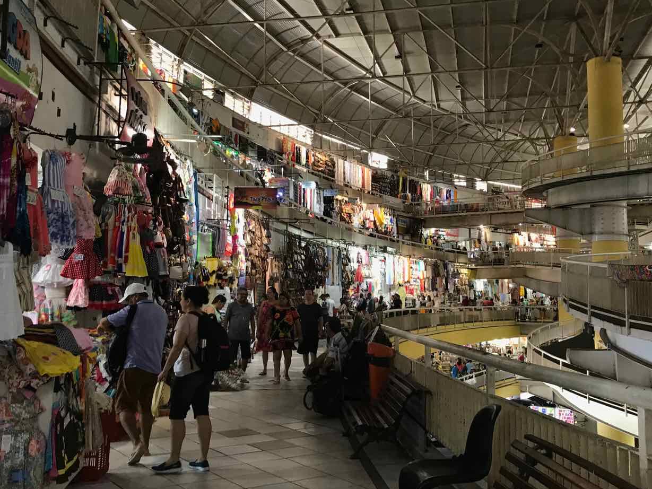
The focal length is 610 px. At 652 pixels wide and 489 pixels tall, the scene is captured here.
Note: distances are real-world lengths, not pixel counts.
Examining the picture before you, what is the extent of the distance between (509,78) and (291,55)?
43.9 ft

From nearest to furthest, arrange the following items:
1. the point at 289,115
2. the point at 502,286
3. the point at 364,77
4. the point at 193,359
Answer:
the point at 193,359
the point at 364,77
the point at 289,115
the point at 502,286

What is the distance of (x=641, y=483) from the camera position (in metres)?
2.35

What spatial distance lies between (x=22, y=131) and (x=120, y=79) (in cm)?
346

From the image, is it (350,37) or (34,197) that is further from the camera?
(350,37)

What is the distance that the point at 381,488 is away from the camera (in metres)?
4.77

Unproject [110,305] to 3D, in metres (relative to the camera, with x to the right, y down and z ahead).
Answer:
(-2.32, 0.65, 6.77)

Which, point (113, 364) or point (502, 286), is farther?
point (502, 286)

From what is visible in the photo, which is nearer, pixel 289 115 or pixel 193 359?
pixel 193 359

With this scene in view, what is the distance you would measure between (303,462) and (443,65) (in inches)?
1077

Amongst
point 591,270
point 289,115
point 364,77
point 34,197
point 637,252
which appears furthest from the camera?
point 289,115

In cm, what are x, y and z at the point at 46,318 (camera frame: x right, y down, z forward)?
(-267, 71, 605)

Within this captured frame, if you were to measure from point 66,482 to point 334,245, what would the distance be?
1815 centimetres

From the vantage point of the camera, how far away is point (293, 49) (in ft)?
85.6

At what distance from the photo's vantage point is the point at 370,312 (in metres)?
17.0

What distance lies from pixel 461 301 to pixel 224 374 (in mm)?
27764

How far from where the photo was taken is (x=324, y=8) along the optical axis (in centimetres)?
2337

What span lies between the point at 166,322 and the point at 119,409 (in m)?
0.87

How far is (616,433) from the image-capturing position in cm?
1689

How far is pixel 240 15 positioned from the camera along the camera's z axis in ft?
75.0

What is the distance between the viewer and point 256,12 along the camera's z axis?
23.0 metres

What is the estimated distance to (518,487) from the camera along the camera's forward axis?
9.74 feet

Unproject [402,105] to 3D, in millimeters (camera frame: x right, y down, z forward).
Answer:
(4252, -7654, 33542)
